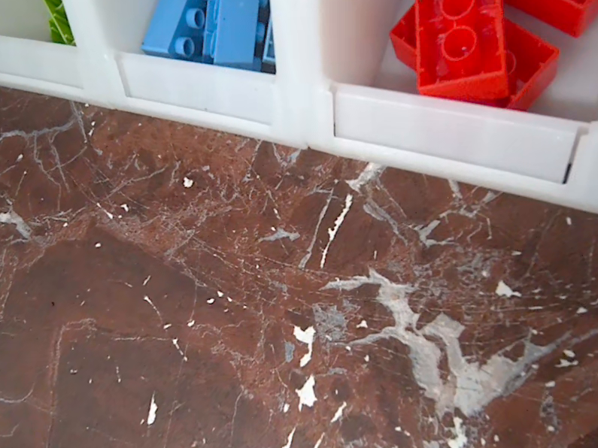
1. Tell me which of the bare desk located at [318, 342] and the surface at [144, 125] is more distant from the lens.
That's the surface at [144, 125].
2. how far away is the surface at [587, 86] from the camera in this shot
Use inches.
Maybe 8.3 inches.
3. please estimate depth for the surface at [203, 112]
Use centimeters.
Estimated at 24.7 centimeters.
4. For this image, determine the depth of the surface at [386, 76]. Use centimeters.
That's 24.8 centimeters.
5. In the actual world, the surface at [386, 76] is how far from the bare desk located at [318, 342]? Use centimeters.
They're about 12.3 centimeters apart.
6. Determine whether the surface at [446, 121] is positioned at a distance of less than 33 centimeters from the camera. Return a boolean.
true
